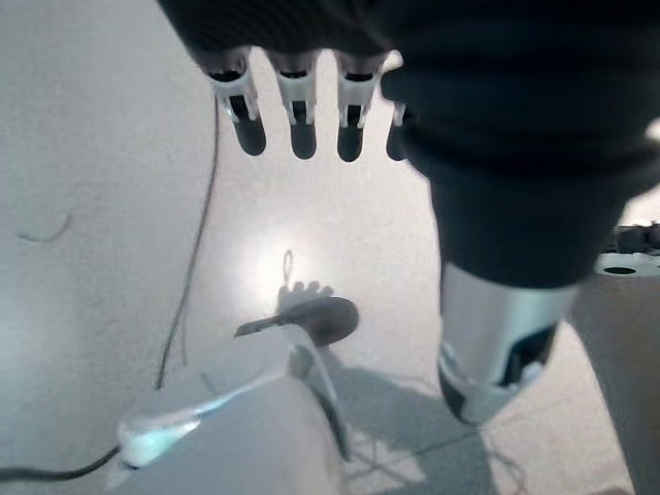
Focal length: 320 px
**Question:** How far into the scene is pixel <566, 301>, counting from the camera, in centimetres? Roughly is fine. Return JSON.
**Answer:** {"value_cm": 8}

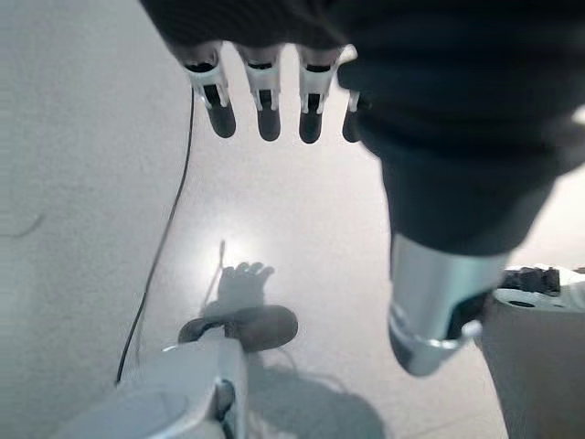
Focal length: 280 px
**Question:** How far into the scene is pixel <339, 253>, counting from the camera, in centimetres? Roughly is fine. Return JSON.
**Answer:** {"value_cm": 60}

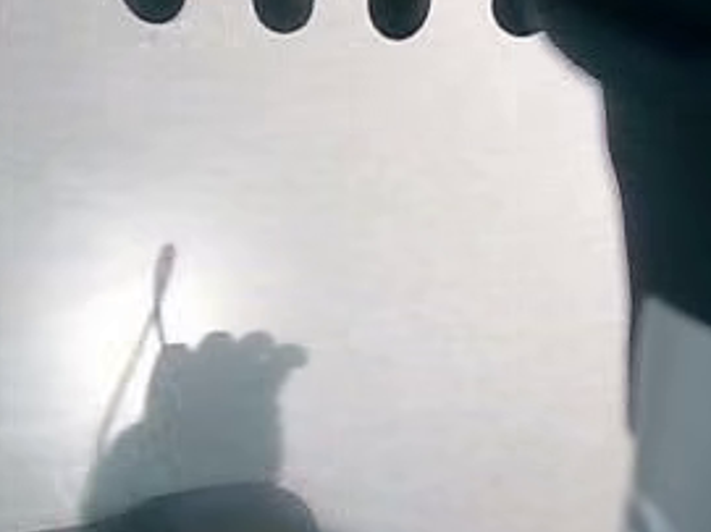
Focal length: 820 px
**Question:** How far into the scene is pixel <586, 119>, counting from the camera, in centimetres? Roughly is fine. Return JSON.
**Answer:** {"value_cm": 64}

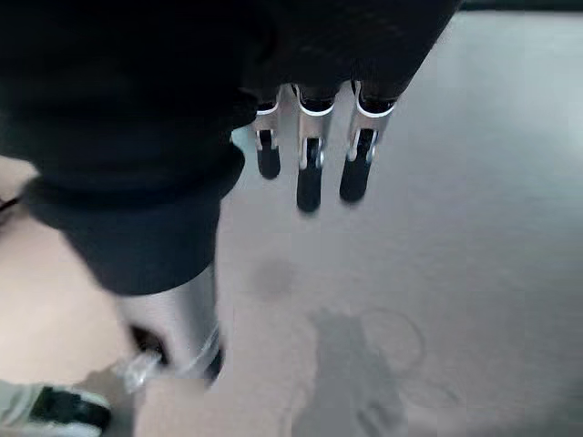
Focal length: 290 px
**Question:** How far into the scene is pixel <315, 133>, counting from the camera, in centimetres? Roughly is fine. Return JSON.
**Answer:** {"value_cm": 15}

